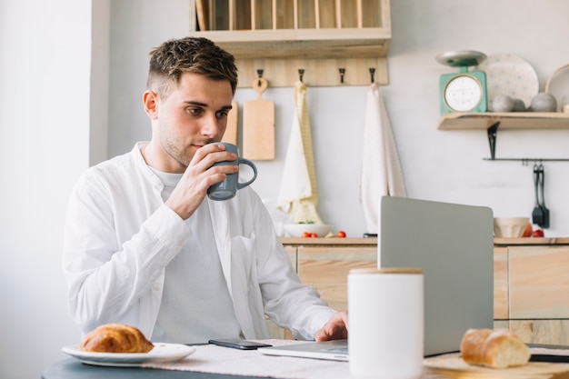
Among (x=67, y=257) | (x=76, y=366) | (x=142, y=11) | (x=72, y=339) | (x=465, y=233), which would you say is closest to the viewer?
(x=76, y=366)

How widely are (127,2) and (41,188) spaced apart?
1084 millimetres

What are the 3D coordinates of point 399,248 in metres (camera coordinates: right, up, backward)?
(0.16, -0.08, -0.99)

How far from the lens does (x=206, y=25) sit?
328 centimetres

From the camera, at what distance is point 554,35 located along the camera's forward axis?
11.3 feet

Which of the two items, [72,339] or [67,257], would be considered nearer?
[67,257]

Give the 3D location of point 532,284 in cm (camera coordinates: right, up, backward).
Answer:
(98, -37, -282)

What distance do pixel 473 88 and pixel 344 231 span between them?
0.88 metres

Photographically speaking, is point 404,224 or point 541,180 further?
point 541,180

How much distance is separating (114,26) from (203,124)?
2.03 meters

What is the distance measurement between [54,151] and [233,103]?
33.6 inches

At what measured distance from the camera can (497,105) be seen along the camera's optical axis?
3186mm

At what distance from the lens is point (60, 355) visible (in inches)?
118

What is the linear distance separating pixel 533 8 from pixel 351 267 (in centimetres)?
161

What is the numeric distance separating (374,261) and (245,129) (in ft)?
3.12

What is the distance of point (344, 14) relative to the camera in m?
3.45

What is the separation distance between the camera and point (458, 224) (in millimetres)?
1147

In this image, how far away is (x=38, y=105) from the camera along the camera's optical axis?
307cm

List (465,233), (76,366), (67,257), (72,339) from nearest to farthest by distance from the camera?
(76,366) < (465,233) < (67,257) < (72,339)

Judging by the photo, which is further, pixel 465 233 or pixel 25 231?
pixel 25 231

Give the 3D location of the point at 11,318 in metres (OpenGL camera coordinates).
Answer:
(-1.14, -0.54, -2.99)

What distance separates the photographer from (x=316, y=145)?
11.3ft

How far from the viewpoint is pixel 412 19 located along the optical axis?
3463 millimetres
